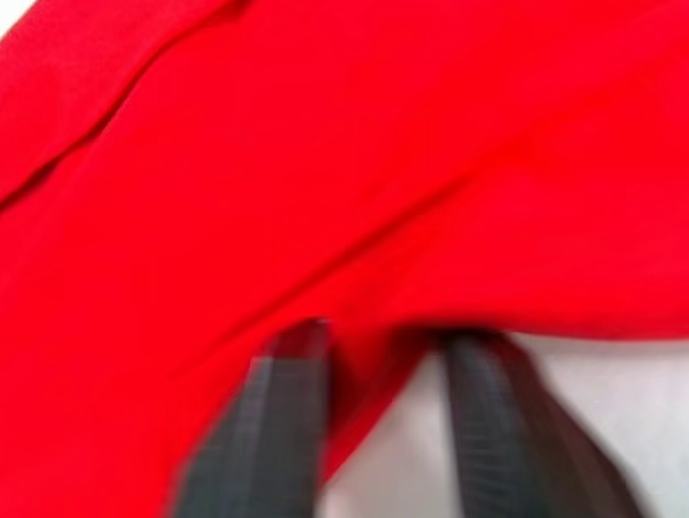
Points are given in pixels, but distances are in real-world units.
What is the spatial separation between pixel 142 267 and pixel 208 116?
0.130 feet

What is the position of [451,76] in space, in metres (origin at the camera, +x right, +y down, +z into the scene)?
(0.019, -0.032, 0.103)

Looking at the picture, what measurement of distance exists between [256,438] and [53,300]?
4.37 inches

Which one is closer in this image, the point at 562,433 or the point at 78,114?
the point at 562,433

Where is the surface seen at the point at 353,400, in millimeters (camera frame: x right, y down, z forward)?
(1, 23, 94)

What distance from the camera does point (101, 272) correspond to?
0.145m

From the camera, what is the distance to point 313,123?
121 mm

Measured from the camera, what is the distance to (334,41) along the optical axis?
4.84 inches

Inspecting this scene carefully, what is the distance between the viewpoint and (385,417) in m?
0.098

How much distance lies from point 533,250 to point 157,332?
0.087 meters

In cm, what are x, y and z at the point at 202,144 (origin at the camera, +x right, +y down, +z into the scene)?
(-3.3, -2.7, 13.6)

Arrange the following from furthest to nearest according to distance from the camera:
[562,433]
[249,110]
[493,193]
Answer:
1. [249,110]
2. [493,193]
3. [562,433]

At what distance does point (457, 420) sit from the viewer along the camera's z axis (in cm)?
8.2

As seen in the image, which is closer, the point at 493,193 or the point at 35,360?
the point at 493,193

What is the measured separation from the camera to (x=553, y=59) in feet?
0.310

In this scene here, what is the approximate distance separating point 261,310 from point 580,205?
0.063 metres

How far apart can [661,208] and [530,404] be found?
0.037 metres

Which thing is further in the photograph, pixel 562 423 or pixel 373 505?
pixel 373 505

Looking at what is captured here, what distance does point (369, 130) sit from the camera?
111 mm

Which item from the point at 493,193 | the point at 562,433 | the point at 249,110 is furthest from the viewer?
the point at 249,110

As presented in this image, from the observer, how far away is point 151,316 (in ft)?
0.439

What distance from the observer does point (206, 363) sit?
119mm

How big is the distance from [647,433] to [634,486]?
0.022 meters
